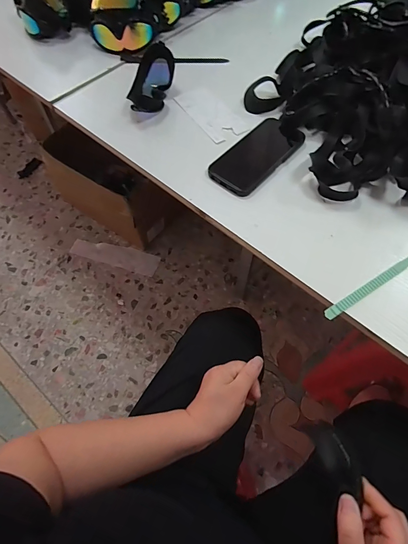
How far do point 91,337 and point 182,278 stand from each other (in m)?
0.395

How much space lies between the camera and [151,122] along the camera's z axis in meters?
0.565

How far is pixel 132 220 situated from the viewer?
1.164 metres

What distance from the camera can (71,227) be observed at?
1378 millimetres

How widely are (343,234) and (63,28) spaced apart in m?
0.704

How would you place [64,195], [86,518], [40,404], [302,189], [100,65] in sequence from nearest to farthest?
[86,518]
[302,189]
[100,65]
[40,404]
[64,195]

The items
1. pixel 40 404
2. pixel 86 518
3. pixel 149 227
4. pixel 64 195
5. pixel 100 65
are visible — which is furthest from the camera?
pixel 64 195

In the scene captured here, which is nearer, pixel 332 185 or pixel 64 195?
pixel 332 185

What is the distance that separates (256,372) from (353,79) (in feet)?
1.556

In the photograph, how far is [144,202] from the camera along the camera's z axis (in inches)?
46.81

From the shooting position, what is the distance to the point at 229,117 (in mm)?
560

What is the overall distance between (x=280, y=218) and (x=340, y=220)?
8.4 cm

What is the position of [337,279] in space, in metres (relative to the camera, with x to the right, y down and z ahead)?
(0.168, 0.010, 0.406)

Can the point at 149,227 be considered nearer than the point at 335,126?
No

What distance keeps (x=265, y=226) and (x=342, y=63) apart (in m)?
0.325

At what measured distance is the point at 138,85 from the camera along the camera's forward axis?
0.584 meters

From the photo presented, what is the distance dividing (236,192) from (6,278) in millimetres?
1133

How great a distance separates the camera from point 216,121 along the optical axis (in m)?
0.557

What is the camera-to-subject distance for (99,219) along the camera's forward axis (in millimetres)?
1368

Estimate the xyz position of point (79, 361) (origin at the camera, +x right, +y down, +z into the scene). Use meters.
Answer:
(-0.428, 0.310, 1.109)

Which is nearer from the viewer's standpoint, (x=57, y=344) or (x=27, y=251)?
(x=57, y=344)

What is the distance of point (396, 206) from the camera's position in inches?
18.15

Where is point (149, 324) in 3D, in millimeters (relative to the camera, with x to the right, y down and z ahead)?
(-197, 192, 1163)
